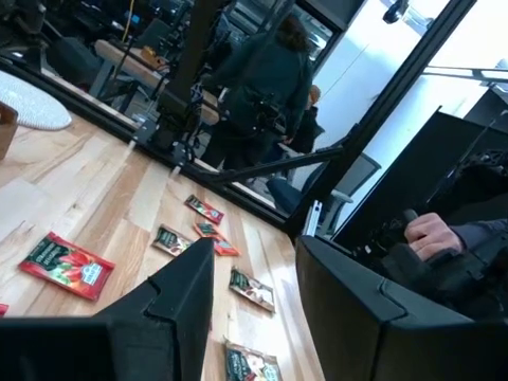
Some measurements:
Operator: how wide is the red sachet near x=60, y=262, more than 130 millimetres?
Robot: no
